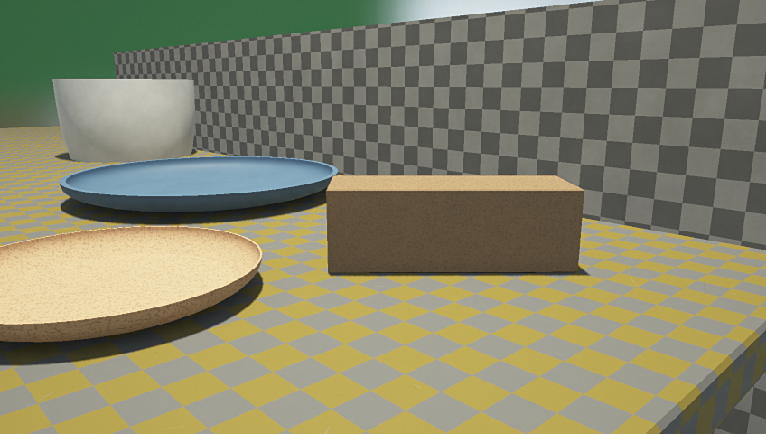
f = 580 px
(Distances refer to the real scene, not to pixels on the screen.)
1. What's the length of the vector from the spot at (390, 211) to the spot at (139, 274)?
14.9 cm.
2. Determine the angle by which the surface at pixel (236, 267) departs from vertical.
65°.
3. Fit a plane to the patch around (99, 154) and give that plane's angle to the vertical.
13°.
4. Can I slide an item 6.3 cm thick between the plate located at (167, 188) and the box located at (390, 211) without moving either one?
Yes.
